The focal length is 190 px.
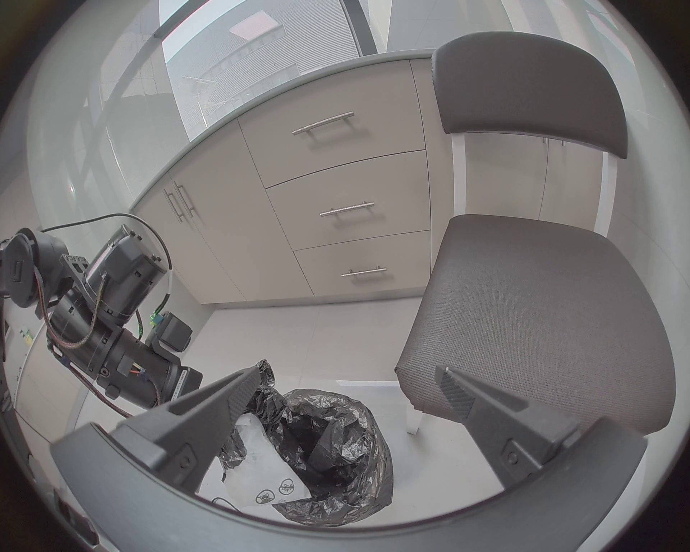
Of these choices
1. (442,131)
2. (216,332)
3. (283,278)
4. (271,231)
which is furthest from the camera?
(216,332)

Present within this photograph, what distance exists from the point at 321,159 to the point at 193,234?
0.616m

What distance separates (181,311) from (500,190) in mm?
1487

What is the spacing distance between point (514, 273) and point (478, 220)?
6.45 inches

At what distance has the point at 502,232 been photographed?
0.244m

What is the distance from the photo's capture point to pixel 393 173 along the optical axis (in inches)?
16.78

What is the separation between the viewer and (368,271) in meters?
0.623

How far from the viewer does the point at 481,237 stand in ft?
0.822

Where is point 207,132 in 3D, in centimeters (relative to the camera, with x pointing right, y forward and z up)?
(-39.9, 37.6, 41.6)

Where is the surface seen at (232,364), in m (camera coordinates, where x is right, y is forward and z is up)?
(-0.502, 0.709, -0.398)

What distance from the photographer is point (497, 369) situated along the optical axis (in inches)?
4.18

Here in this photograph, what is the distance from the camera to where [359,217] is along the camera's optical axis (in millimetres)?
521

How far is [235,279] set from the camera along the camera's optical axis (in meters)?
0.767

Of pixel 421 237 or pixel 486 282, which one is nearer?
pixel 486 282

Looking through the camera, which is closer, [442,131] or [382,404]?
[442,131]

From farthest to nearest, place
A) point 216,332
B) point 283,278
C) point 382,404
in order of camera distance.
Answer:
point 216,332 → point 283,278 → point 382,404

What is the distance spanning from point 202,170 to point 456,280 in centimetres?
73.6

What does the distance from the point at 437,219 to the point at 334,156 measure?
329 mm

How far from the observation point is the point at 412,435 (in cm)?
38.5

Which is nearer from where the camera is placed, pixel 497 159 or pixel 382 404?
pixel 497 159

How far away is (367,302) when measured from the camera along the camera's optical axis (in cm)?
81.5

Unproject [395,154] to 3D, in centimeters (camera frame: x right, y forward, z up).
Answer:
(12.4, 39.6, 29.5)

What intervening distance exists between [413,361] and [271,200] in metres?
0.554
